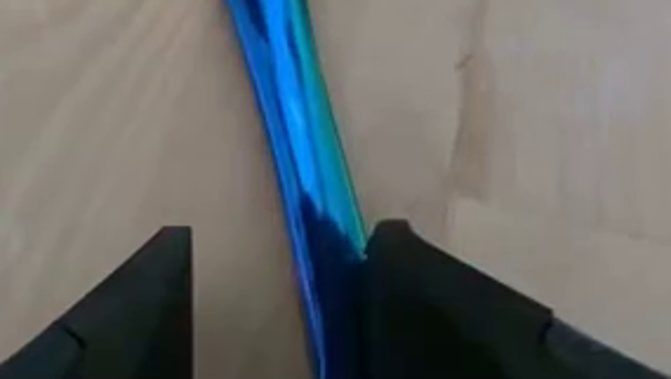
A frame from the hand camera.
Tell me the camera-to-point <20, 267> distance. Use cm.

10.1 centimeters, roughly.

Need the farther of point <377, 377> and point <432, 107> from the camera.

Farther: point <432, 107>

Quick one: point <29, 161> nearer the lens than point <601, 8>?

Yes

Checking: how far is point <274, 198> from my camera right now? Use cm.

11.1 centimeters or so.

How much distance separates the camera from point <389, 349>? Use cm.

Somewhere near 9.4 centimeters.

